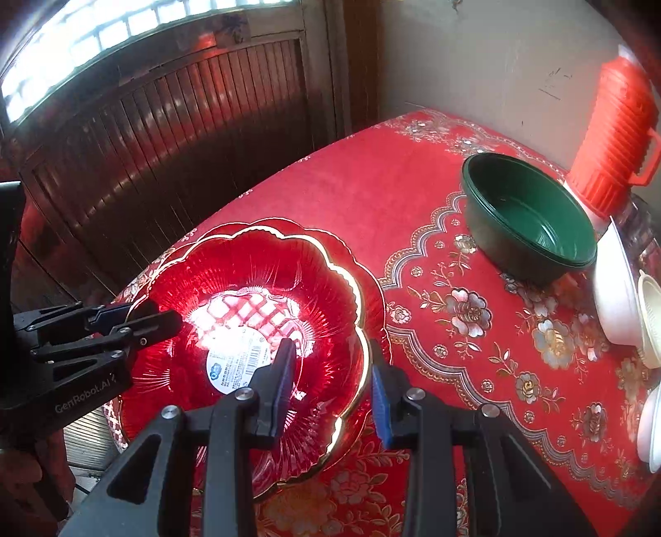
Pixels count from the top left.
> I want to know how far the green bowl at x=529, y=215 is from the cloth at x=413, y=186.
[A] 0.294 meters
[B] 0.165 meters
B
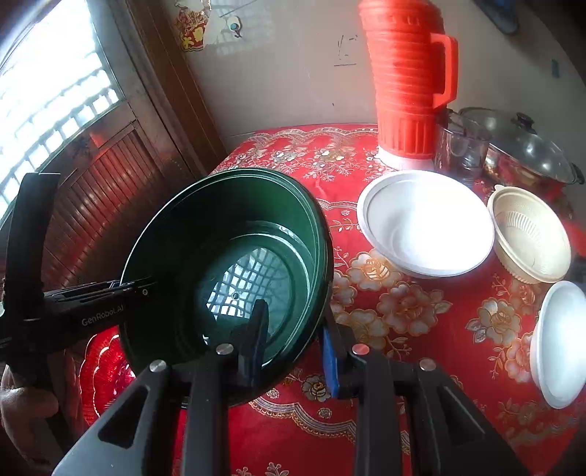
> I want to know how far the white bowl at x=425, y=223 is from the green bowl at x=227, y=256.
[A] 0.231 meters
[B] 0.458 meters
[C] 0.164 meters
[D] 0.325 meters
A
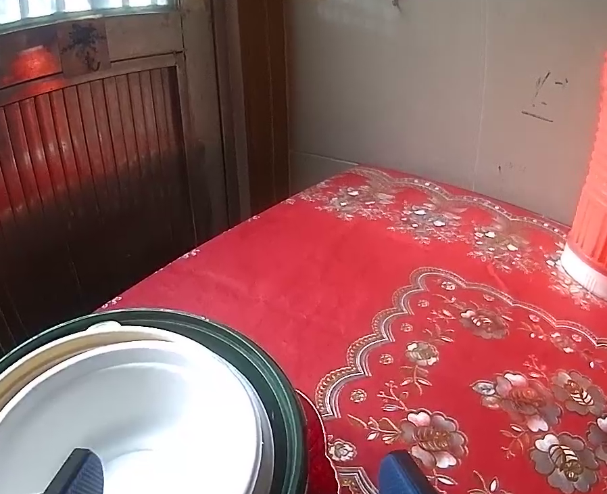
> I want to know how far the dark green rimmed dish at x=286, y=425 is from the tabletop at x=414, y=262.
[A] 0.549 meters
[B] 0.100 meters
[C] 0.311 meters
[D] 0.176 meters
C
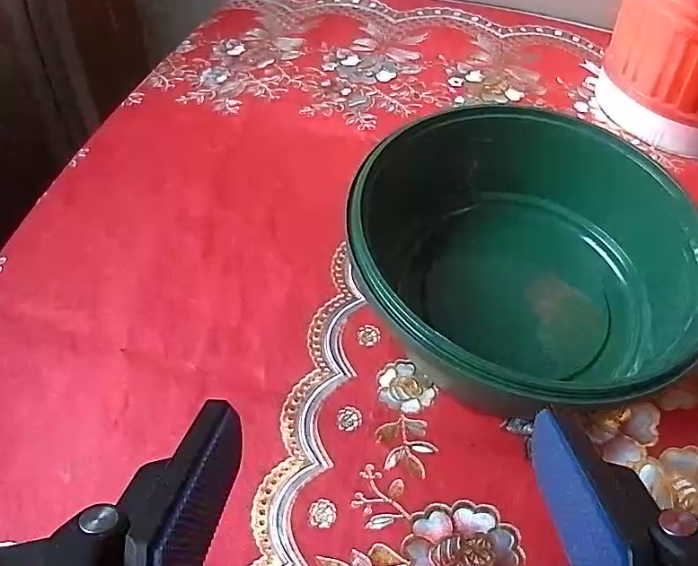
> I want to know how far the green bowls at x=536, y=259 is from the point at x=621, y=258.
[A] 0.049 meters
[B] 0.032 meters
A
